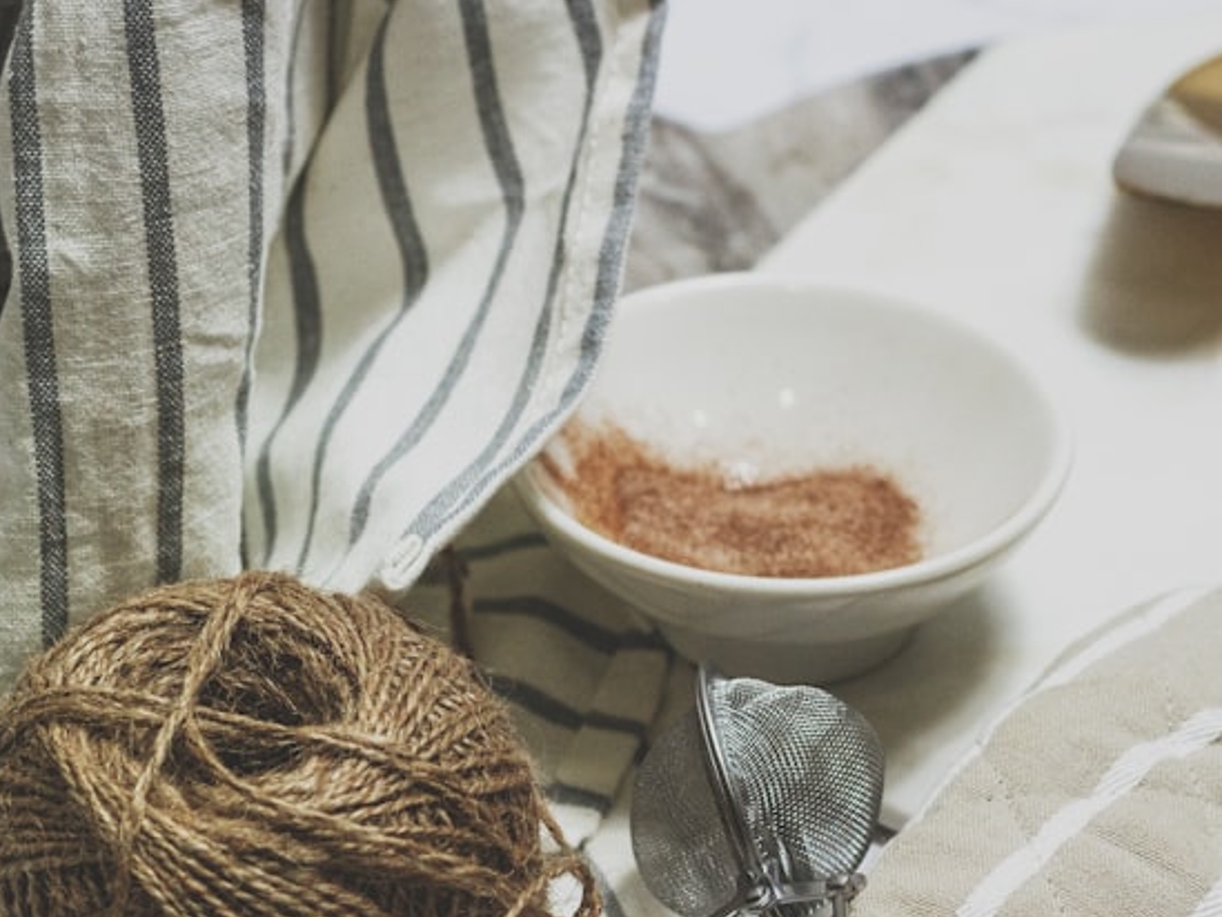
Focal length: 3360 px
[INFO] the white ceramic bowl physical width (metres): 0.110
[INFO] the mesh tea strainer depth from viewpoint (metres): 0.575
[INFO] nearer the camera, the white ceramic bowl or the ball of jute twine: ball of jute twine
